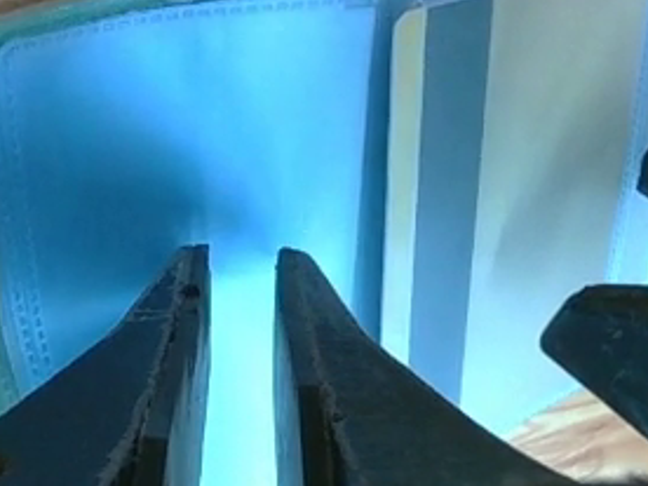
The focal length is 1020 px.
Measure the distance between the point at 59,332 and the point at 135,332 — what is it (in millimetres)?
44

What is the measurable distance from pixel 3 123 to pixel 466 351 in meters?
0.107

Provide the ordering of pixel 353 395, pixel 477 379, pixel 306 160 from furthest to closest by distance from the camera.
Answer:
pixel 477 379
pixel 306 160
pixel 353 395

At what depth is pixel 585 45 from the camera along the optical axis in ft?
0.598

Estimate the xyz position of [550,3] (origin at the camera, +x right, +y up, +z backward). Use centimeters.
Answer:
(3.8, 4.1, -17.3)

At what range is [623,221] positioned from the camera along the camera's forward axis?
0.212m

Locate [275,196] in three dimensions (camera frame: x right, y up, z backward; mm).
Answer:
(-8, 8, -157)

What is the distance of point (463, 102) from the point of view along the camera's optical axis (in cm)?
17.2

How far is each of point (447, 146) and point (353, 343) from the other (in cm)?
7.4

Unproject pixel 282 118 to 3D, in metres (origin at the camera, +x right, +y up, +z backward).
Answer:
(-0.006, 0.019, -0.151)

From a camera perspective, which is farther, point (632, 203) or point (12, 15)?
point (632, 203)

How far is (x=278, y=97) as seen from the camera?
149 millimetres

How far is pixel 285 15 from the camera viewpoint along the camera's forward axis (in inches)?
5.66

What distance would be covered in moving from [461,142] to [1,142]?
8.1 cm

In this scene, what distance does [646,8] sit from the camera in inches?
7.40

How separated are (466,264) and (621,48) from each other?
49mm

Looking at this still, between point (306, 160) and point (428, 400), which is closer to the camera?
point (428, 400)

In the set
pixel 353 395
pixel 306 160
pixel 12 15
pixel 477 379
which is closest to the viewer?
pixel 353 395

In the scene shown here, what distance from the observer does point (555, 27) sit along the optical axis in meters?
0.176

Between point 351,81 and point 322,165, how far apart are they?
14 millimetres

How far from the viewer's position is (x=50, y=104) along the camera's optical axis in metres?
0.129

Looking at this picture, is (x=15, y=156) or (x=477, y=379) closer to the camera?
(x=15, y=156)

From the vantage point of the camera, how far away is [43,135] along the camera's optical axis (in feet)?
0.429
